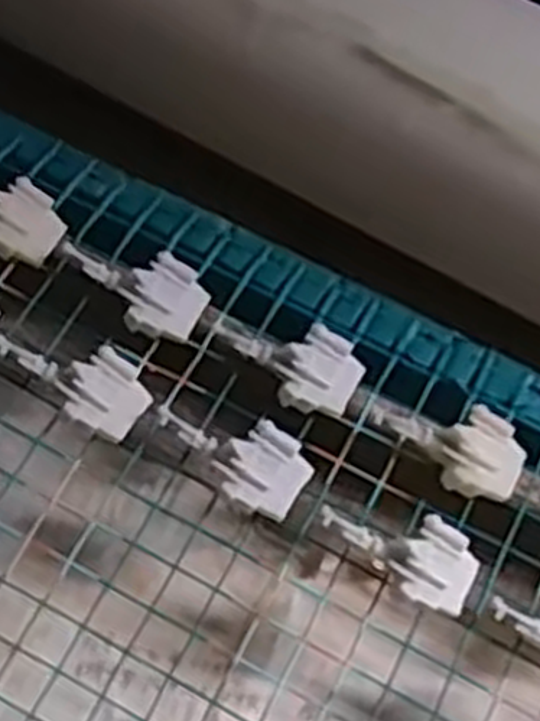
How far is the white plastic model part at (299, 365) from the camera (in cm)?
41.3
